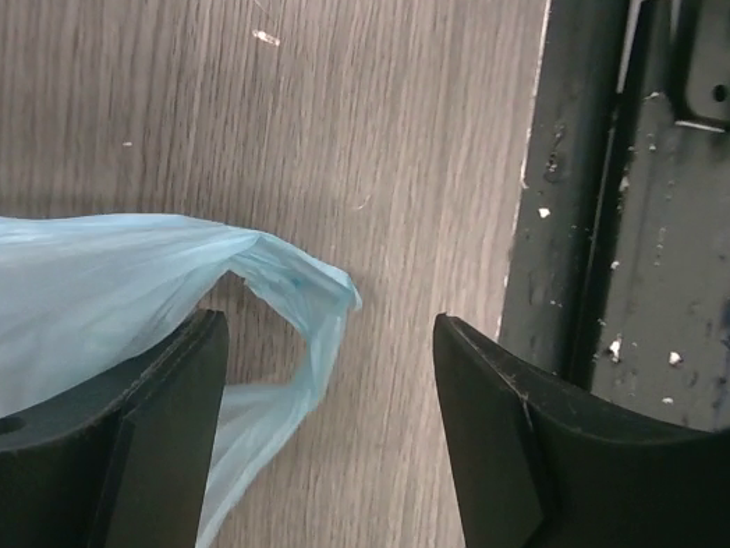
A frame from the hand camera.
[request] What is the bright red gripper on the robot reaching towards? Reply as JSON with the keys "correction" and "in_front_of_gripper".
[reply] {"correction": "The gripper fingers are black or dark grey, not bright red.", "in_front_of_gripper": "thin, light blue, plastic-like material on a wood-grain surface"}
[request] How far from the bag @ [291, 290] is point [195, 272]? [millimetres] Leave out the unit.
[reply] 41
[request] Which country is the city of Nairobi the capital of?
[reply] Nairobi is the capital of Kenya.
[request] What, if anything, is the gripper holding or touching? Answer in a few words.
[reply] Nothing clearly held between its fingers; blue material overlaps the left one.
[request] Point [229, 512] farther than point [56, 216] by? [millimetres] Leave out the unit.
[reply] 28
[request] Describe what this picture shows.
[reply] A thin, light blue sheet of plastic-like material lies twisted over a grey wood-grain surface, with two dark gripper fingers in the foreground and a scuffed black structure on the right.
